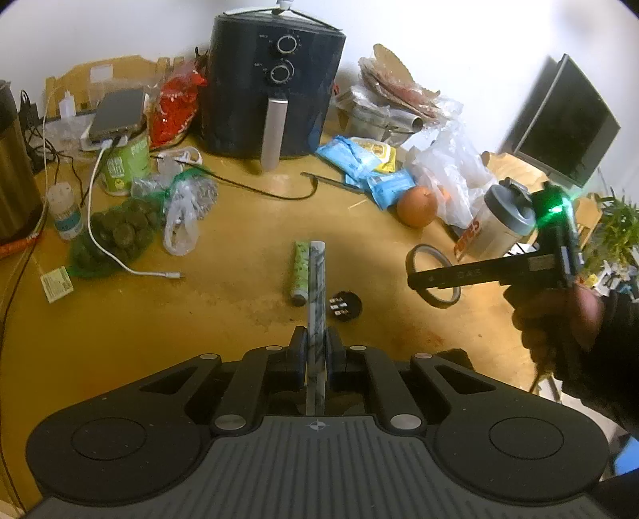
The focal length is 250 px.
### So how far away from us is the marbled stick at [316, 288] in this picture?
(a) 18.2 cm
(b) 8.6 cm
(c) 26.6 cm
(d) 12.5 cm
d

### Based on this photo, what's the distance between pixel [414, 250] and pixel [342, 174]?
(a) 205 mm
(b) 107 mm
a

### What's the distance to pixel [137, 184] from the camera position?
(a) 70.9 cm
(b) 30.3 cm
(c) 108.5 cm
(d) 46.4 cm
b

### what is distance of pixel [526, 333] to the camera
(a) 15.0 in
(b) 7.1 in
b

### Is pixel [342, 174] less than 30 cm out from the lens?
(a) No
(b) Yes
a

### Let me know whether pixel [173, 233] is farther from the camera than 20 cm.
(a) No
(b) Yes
b

